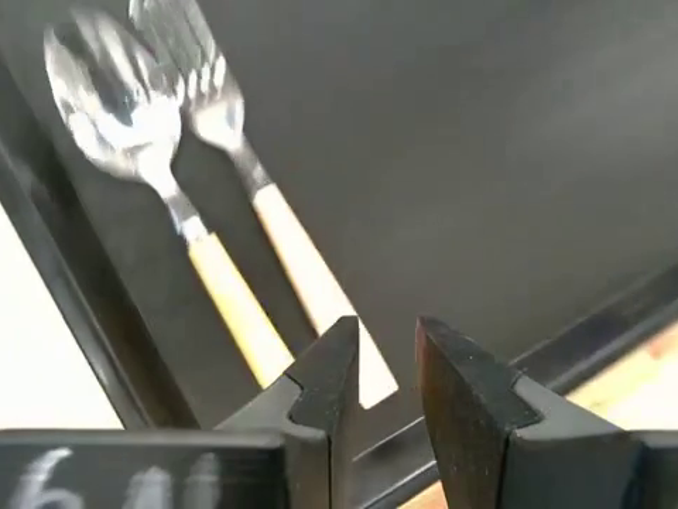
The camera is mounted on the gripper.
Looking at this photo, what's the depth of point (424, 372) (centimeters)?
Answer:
It's 9.6 centimeters away.
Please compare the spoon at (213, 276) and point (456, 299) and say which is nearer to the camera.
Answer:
The spoon at (213, 276) is in front.
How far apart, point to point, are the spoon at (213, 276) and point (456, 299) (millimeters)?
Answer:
Around 119 millimeters, point to point.
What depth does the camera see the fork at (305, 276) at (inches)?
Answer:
It's about 8.3 inches away.
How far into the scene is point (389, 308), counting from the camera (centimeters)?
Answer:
Around 22.4 centimeters.
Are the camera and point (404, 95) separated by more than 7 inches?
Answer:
Yes
